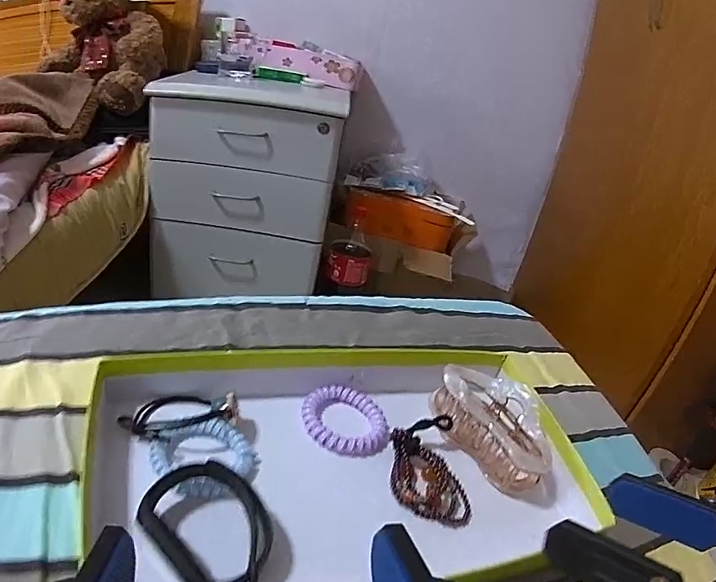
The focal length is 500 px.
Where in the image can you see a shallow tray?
[98,465]

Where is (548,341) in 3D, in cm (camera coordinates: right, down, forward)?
(18.9, 4.0, 46.2)

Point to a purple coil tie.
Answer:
(345,419)

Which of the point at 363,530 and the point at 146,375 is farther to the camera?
the point at 146,375

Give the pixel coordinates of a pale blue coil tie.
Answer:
(210, 445)

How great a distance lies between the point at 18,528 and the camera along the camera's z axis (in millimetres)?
173

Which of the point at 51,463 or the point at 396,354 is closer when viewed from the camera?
the point at 51,463

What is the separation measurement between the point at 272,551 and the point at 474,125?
4.493ft

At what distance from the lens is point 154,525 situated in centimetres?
17.9

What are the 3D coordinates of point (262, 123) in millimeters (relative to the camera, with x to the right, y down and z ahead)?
(-171, -337, 929)

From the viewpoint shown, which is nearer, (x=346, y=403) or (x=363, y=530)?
(x=363, y=530)

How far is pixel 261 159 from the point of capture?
0.967 meters

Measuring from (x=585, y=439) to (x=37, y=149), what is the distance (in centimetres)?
94.1

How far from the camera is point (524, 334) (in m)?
0.459

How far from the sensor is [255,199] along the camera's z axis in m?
1.010

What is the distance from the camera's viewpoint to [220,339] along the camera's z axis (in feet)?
1.100

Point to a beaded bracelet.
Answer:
(427,481)

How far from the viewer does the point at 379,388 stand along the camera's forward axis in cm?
32.6

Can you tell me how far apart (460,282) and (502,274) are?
0.147 metres

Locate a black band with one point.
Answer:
[210, 526]

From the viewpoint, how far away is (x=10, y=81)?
2.701ft

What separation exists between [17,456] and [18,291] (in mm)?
537

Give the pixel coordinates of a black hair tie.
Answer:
[178, 413]
